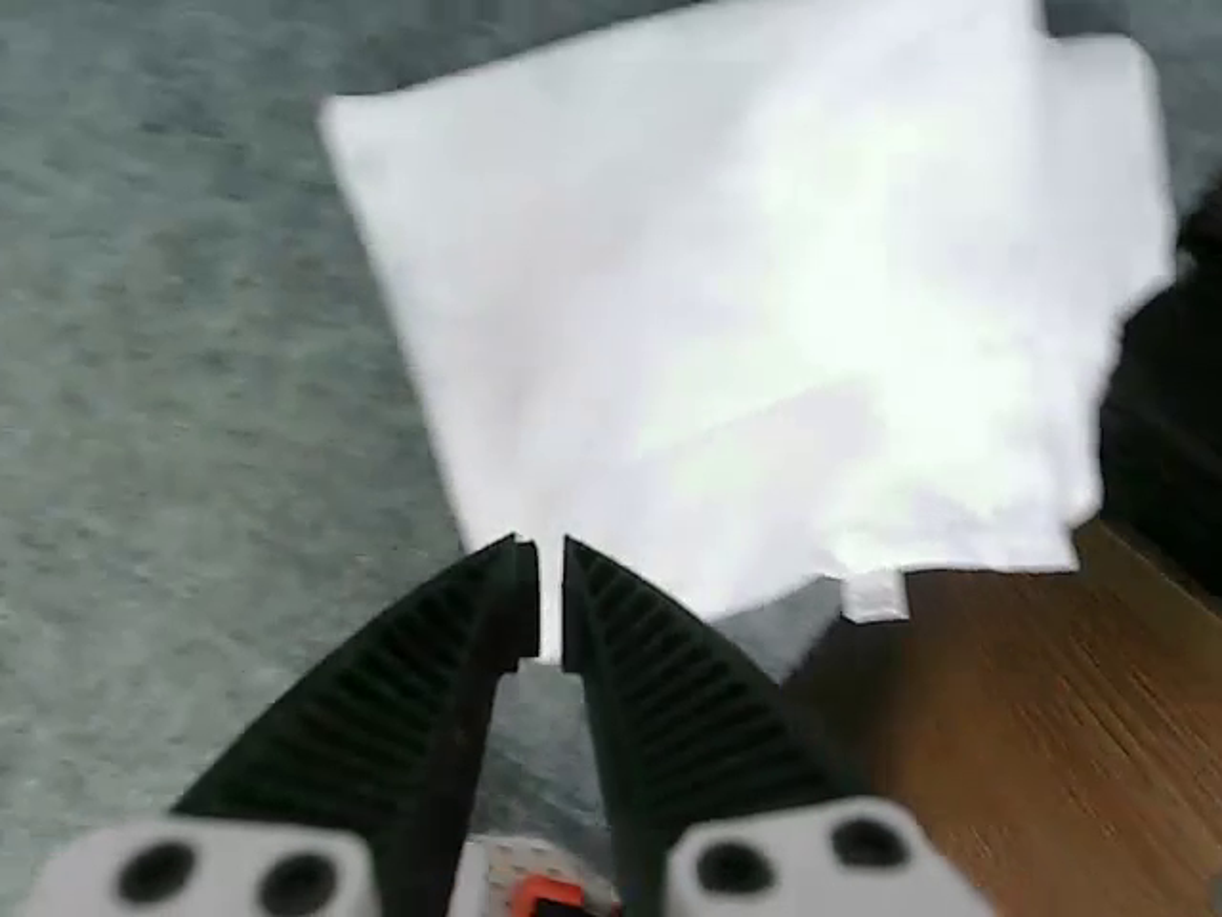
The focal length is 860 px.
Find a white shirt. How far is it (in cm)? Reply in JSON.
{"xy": [764, 308], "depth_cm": 20.7}
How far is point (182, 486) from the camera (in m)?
0.238
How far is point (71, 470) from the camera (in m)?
0.237
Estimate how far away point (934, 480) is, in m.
0.217
